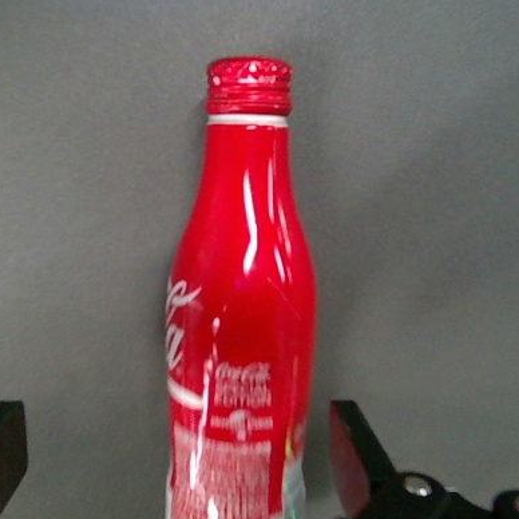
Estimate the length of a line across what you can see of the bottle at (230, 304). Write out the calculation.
Physical span: about 5.0 cm
Edge pixels: (166, 304), (315, 304)
Apparent span = 315 - 166 = 149 px
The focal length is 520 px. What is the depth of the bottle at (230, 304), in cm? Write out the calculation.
Depth = focal length * physical span / apparent span = 520 * 5.0 / 149 = 17.4 cm
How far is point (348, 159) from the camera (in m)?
0.197
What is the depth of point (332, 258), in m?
0.203
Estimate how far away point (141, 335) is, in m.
0.205
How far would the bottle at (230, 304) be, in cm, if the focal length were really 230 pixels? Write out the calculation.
Depth = focal length * physical span / apparent span = 230 * 5.0 / 149 = 7.7 cm
